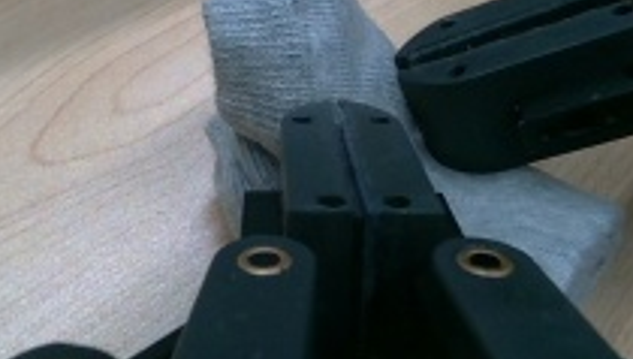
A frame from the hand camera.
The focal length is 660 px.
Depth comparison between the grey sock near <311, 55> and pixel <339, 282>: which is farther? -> The grey sock near <311, 55> is further.
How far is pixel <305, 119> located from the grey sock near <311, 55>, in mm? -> Best guess: 11 millimetres.
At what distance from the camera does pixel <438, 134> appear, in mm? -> That's 110 millimetres.
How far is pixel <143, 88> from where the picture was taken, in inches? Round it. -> 6 inches.
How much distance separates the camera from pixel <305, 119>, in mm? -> Looks like 90 millimetres.
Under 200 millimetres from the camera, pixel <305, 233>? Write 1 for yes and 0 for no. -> 1
